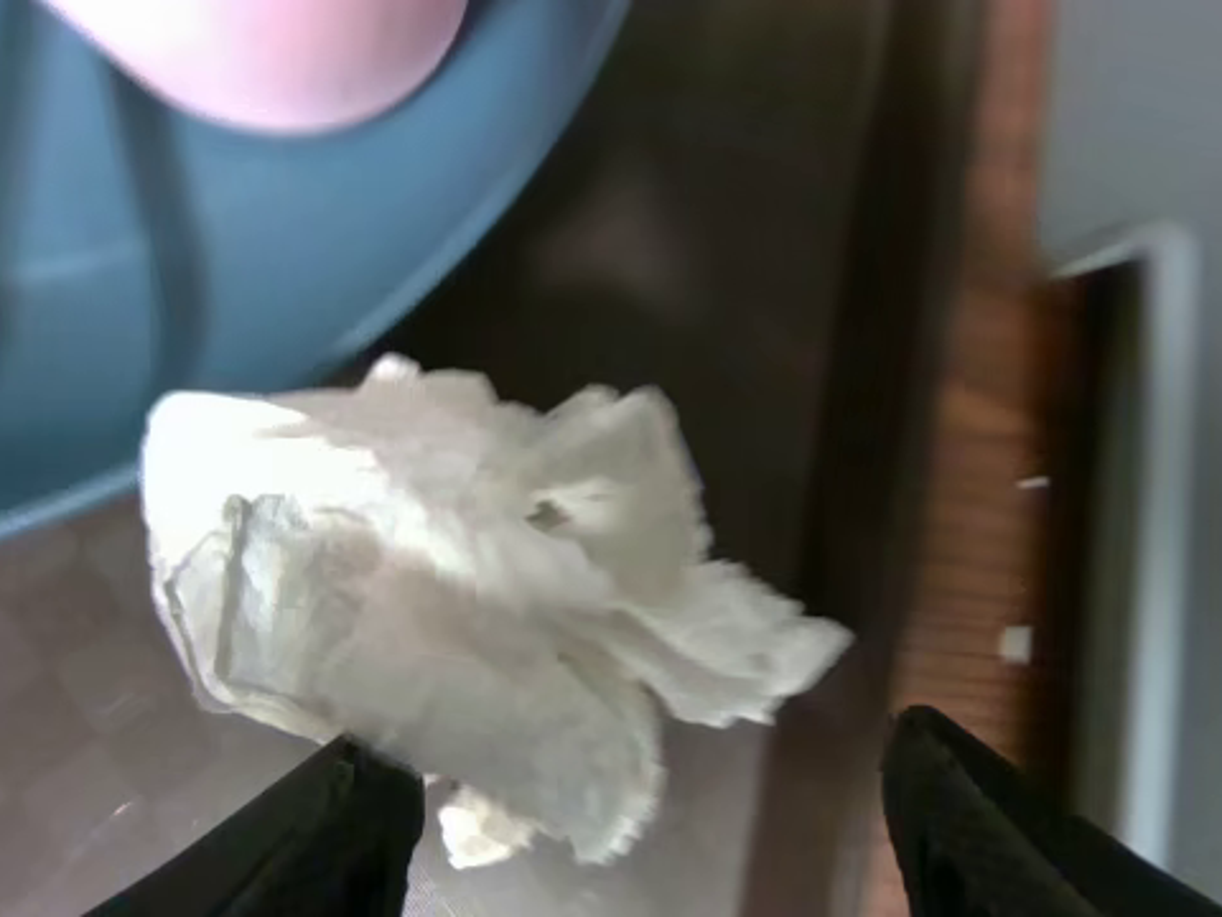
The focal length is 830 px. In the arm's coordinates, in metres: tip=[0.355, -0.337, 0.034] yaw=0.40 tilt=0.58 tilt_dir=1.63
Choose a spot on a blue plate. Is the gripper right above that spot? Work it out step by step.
Blue plate: at (126, 253)
Going straight down, the gripper lands at: (627, 741)
Gap right in the image ≈ -0.072 m
Gap up in the image ≈ 0.066 m
Image right, in the arm's axes = (cos(yaw), sin(yaw)) = (cos(0.40), sin(0.40)) = (0.921, 0.389)
Image up, in the arm's axes = (-sin(yaw), cos(yaw)) = (-0.389, 0.921)
Move = gap right × image right + gap up × image up = -0.072 × (0.921, 0.389) + 0.066 × (-0.389, 0.921) = (-0.092, 0.033) m
New position = tip + move = (0.355, -0.337) + (-0.092, 0.033) = (0.263, -0.304) m
Distance to move = √((-0.092)² + 0.033²) = 0.098 m
Lined up (within 0.02 m)? 0.098 ≥ 0.02, so no
